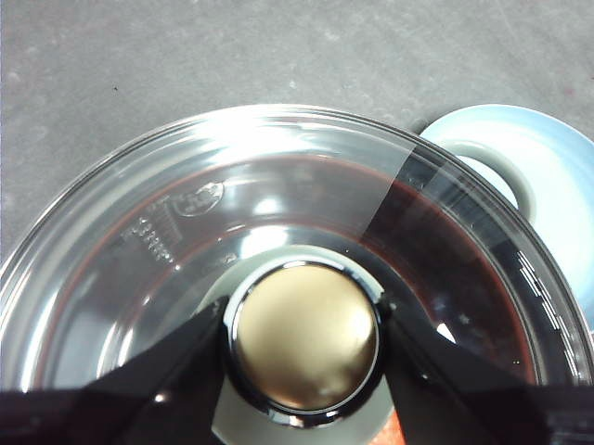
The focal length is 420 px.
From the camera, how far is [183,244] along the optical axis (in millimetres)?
190

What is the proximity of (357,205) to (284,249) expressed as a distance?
0.257ft

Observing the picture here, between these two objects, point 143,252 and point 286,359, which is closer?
point 286,359

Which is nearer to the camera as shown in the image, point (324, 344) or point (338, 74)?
point (324, 344)

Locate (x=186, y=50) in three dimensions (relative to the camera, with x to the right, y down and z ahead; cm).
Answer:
(-11.0, -16.2, 39.7)

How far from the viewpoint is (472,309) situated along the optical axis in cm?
18.5

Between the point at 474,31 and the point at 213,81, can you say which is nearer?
the point at 213,81

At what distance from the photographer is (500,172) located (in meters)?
0.373

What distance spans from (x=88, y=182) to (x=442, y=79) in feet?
1.144

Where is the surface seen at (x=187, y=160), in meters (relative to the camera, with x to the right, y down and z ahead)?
(-0.049, -0.026, 0.177)

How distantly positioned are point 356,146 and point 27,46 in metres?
0.365

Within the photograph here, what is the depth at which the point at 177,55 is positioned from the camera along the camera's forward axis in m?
0.394

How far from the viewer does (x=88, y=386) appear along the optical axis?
0.257 feet

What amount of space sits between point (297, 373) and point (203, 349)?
24mm

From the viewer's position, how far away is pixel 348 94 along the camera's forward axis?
1.285ft

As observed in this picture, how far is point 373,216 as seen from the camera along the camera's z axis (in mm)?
194

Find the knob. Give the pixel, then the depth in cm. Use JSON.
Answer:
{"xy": [305, 338], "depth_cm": 10.7}

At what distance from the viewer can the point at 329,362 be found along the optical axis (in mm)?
106
